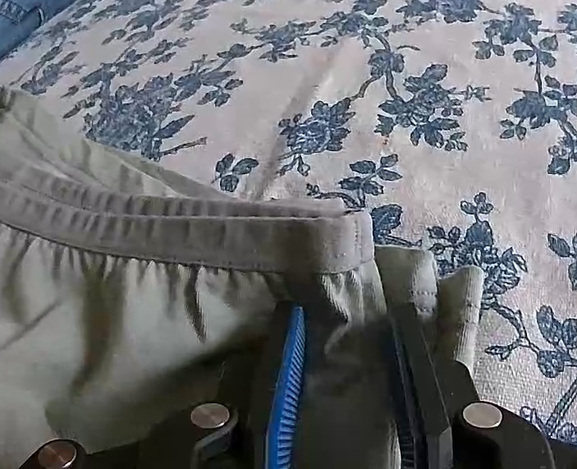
Prompt: What's the camera's distance to the spot at pixel (x=492, y=373)?
Response: I'd say 145 mm.

Prompt: Which is closer to the camera if you compare the spot at pixel (x=107, y=168) and the spot at pixel (x=66, y=79)?
Response: The spot at pixel (x=107, y=168).

Prompt: Let me check the distance from the spot at pixel (x=441, y=389) to the spot at pixel (x=67, y=315).
Response: roughly 125 mm

Prompt: Looking at this photo, what's the depth of the spot at pixel (x=67, y=315)?
Response: About 164 mm.

Prompt: Estimate depth: the spot at pixel (x=15, y=436).
Response: Roughly 139 mm from the viewpoint.

Prompt: Which is further into the scene, the spot at pixel (x=170, y=209) or the spot at pixel (x=441, y=389)?
Response: The spot at pixel (x=170, y=209), by depth.

Prompt: what is distance between the spot at pixel (x=15, y=436) and the spot at pixel (x=107, y=168)
Response: My estimate is 123 mm.

